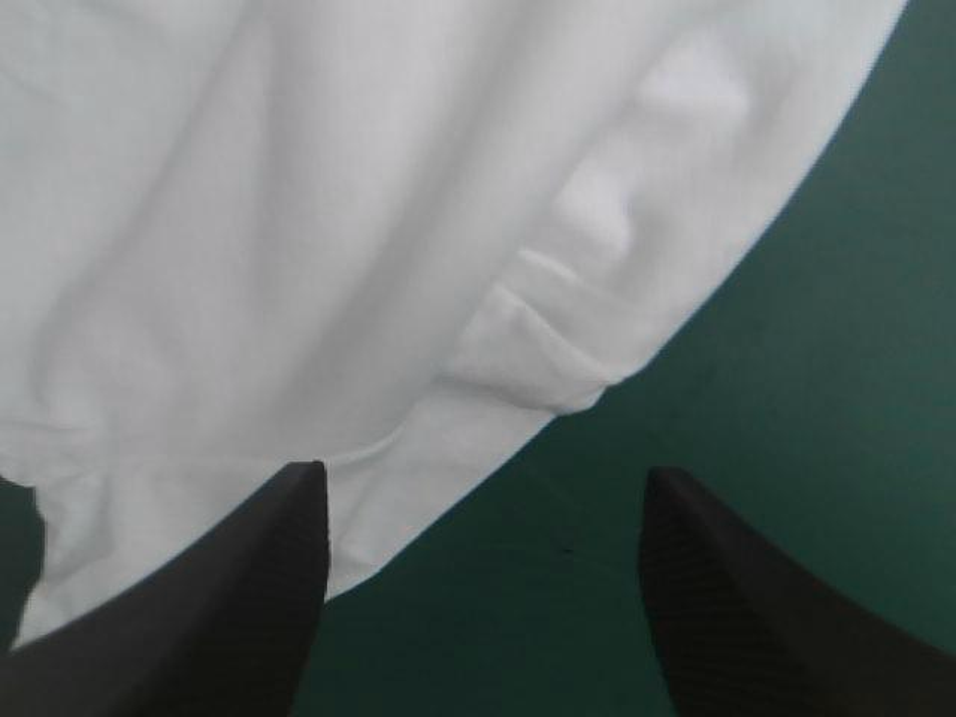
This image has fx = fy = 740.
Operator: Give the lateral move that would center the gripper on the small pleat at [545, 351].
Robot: 1.4 centimetres to the right.
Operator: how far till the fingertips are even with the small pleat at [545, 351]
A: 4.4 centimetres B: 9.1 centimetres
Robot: A: 4.4 centimetres
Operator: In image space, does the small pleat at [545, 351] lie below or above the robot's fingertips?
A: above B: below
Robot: A: above
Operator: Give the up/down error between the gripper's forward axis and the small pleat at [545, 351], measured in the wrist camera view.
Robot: 1.1 centimetres up.
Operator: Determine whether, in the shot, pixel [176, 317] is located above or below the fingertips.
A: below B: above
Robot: B: above
